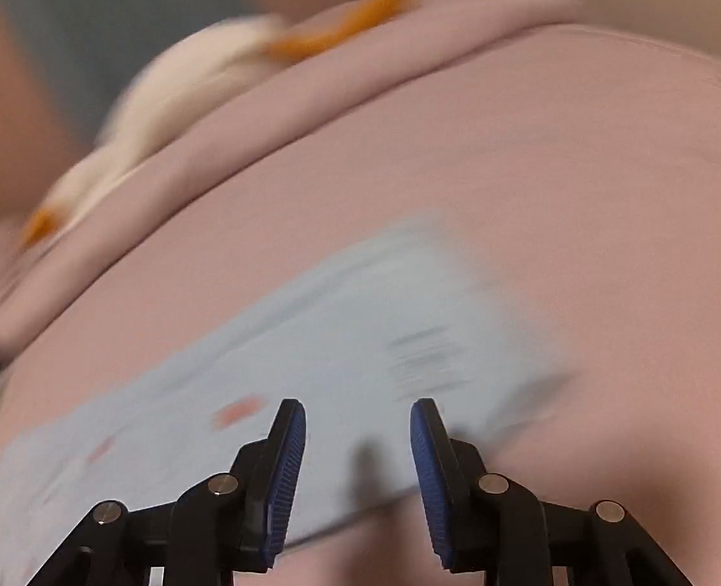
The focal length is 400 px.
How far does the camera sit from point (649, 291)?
0.496 ft

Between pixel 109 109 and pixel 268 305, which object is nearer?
pixel 268 305

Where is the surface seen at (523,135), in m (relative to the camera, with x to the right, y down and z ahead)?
(0.132, -0.130, 0.287)

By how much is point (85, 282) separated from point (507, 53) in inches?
27.18

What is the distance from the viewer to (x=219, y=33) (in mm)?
545

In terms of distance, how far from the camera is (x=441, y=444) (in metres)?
0.089

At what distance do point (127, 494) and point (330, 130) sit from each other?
1.443 ft

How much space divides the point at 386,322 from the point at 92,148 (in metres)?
1.191

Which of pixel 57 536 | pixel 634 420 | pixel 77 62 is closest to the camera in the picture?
pixel 634 420

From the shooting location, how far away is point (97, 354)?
1.100ft

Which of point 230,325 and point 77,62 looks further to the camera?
point 77,62

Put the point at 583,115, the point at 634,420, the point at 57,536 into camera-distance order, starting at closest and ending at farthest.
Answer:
the point at 634,420
the point at 57,536
the point at 583,115

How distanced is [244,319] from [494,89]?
352 millimetres

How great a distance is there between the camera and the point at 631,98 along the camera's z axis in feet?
0.884

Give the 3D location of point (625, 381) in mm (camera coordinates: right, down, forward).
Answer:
(106, 35, 131)

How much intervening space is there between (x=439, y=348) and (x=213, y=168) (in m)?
0.417

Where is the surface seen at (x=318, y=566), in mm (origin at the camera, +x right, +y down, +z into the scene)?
(-17, 106, 127)

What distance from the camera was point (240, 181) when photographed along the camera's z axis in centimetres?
46.5

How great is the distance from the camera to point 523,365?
15.7cm

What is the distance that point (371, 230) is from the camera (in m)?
0.273

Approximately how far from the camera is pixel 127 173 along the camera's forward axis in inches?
21.69

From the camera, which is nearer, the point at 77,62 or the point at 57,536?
the point at 57,536

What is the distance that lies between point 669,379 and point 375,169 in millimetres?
283
